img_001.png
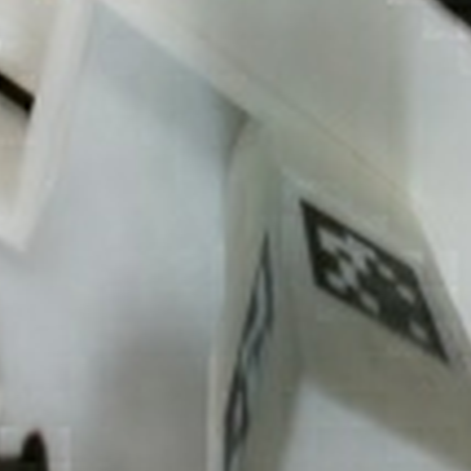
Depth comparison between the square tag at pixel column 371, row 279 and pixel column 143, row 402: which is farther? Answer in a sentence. Between the square tag at pixel column 371, row 279 and pixel column 143, row 402, the greater distance from the camera belongs to pixel column 143, row 402.
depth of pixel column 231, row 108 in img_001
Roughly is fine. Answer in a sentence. The camera sees pixel column 231, row 108 in img_001 at a depth of 16 centimetres.
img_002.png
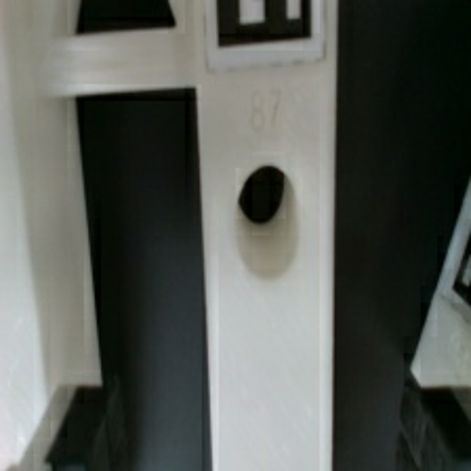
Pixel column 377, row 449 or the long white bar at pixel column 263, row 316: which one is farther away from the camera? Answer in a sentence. Looking at pixel column 377, row 449 and the long white bar at pixel column 263, row 316, the one further back is pixel column 377, row 449.
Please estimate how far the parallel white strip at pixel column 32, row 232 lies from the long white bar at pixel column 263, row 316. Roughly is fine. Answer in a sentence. The segment joining the parallel white strip at pixel column 32, row 232 and the long white bar at pixel column 263, row 316 has a length of 6 centimetres.
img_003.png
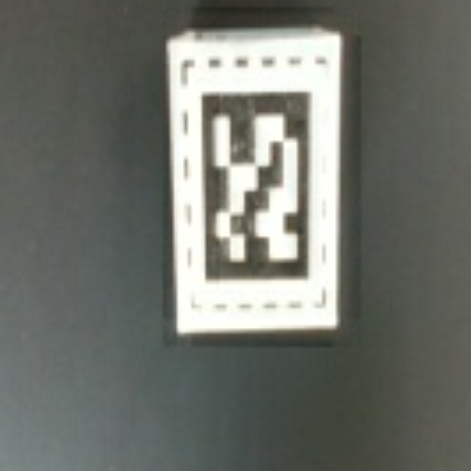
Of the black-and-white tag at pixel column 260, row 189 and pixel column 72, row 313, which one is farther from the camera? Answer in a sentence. Of pixel column 72, row 313 and the black-and-white tag at pixel column 260, row 189, the one farther from the camera is pixel column 72, row 313.
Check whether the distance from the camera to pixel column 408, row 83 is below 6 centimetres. no
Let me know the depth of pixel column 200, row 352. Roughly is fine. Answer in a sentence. Seen from the camera, pixel column 200, row 352 lies at a depth of 14 centimetres.
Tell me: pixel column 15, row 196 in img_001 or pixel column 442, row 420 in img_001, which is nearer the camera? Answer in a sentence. For pixel column 15, row 196 in img_001 versus pixel column 442, row 420 in img_001, closer to the camera is pixel column 442, row 420 in img_001.
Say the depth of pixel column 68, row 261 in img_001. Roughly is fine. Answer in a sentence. The distance from the camera to pixel column 68, row 261 in img_001 is 17 centimetres.
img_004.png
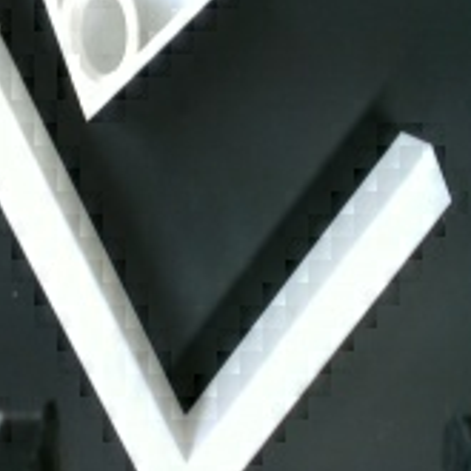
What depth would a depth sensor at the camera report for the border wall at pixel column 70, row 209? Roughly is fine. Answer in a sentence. The camera sees the border wall at pixel column 70, row 209 at a depth of 22 centimetres.
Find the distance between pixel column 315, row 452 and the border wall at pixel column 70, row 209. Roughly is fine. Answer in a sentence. Pixel column 315, row 452 and the border wall at pixel column 70, row 209 are 16 centimetres apart.
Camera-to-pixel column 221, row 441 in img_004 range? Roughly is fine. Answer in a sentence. Looking through the camera, pixel column 221, row 441 in img_004 is about 23 centimetres away.
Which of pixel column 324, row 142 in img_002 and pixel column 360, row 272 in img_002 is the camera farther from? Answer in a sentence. Of pixel column 324, row 142 in img_002 and pixel column 360, row 272 in img_002, the camera is farther from pixel column 360, row 272 in img_002.
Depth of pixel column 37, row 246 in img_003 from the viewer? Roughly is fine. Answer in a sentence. Looking through the camera, pixel column 37, row 246 in img_003 is about 14 centimetres away.
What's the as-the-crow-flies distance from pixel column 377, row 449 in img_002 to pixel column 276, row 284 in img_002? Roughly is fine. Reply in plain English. Straight-line distance, pixel column 377, row 449 in img_002 to pixel column 276, row 284 in img_002: 7 centimetres.
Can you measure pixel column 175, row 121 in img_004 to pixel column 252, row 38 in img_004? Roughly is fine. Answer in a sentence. Going straight from pixel column 175, row 121 in img_004 to pixel column 252, row 38 in img_004 covers 5 centimetres.
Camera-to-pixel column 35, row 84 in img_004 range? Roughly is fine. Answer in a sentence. From where the picture was taken, pixel column 35, row 84 in img_004 is about 22 centimetres away.
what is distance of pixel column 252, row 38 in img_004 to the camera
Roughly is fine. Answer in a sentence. Looking through the camera, pixel column 252, row 38 in img_004 is about 23 centimetres away.
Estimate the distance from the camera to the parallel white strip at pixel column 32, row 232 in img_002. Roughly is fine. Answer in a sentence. The z-distance from the camera to the parallel white strip at pixel column 32, row 232 in img_002 is 8 centimetres.
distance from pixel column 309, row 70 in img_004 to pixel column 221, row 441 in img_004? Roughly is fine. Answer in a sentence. Measured in 3D, the distance from pixel column 309, row 70 in img_004 to pixel column 221, row 441 in img_004 is 12 centimetres.
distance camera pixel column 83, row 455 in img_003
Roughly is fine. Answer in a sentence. Looking through the camera, pixel column 83, row 455 in img_003 is about 14 centimetres away.
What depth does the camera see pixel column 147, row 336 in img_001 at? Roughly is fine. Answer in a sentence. Measured from the camera, pixel column 147, row 336 in img_001 is 17 centimetres away.
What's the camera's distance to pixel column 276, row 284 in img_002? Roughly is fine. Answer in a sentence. The distance from the camera to pixel column 276, row 284 in img_002 is 8 centimetres.
